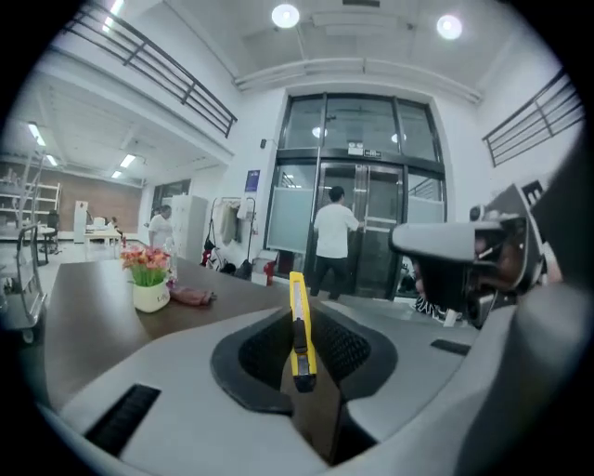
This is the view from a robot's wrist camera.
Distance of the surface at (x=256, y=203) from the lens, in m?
About 2.447 m from the camera.
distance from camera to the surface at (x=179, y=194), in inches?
Depth: 122.8 in.
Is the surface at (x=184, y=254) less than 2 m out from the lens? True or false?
False.
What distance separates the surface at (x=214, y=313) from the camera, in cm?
The depth is 36.5 cm.
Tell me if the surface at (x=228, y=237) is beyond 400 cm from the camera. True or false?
False.
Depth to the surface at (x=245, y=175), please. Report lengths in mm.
Somewhere near 2516 mm.
